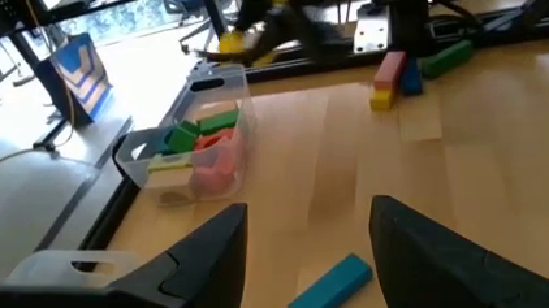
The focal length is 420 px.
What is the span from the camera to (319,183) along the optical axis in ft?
1.575

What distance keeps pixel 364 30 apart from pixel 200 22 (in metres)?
3.028

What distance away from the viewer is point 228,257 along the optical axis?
0.075 meters

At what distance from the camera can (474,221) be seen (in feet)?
1.269

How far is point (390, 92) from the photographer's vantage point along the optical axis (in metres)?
0.548

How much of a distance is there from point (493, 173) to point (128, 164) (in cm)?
40.2

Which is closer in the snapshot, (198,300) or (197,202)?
(198,300)

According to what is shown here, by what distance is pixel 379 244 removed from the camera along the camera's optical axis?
9.9 centimetres

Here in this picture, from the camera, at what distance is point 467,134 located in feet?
1.554

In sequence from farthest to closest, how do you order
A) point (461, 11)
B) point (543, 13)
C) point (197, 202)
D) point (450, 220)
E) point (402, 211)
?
1. point (461, 11)
2. point (543, 13)
3. point (197, 202)
4. point (450, 220)
5. point (402, 211)

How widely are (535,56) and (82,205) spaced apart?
2.037 metres

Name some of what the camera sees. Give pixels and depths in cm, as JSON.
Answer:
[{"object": "blue block", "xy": [331, 289], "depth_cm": 35.7}]

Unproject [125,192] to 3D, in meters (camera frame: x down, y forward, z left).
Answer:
(0.051, 0.543, 0.195)

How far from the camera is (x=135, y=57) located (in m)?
3.476

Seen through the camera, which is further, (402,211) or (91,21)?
(91,21)

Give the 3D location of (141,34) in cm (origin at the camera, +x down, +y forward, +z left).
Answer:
(-103.3, 355.5, 115.4)

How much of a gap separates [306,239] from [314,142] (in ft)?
0.508

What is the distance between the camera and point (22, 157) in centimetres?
265.2
